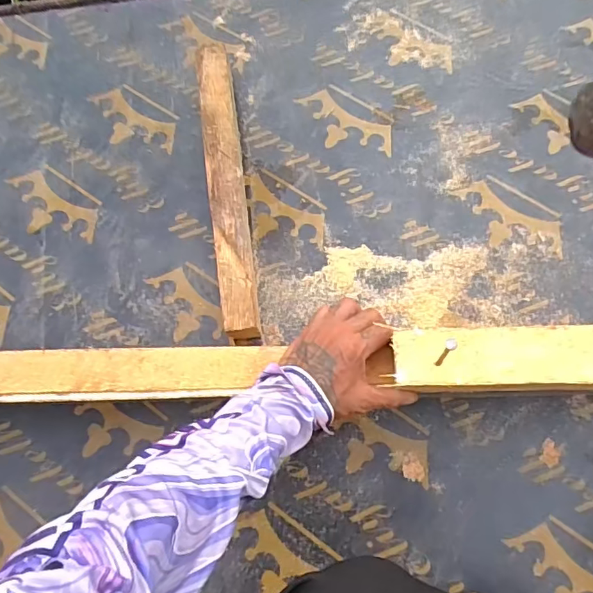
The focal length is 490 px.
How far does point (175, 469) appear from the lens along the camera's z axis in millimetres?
314

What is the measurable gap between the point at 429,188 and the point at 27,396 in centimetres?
57.1

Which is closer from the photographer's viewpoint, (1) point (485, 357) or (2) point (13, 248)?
(1) point (485, 357)

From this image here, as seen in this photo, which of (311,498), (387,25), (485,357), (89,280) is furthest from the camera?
(387,25)

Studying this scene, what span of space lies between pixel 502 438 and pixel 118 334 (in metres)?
0.51

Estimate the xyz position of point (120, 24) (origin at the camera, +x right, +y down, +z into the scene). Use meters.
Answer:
(-0.302, -0.466, 0.843)

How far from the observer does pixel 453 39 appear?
0.80m

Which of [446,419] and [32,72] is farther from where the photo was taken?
[32,72]

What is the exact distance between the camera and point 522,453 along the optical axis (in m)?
0.60

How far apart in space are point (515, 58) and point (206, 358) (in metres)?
0.69

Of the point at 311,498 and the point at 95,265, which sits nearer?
the point at 311,498

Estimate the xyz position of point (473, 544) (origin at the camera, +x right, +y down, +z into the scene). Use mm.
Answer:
(205, 287, 572)

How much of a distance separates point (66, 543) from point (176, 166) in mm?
597

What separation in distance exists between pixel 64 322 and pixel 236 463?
420 mm

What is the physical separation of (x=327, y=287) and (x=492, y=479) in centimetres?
31.2

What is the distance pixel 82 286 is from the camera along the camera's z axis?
685 millimetres

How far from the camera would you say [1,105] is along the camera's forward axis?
79.4 cm

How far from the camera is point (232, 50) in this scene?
0.81 m

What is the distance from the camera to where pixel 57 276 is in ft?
2.27

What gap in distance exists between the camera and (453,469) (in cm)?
59.4

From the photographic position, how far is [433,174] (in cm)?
72.1

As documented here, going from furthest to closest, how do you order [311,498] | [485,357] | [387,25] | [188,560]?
1. [387,25]
2. [311,498]
3. [485,357]
4. [188,560]

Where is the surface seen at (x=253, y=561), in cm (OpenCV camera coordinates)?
(-5.0, 30.7, 57.2)
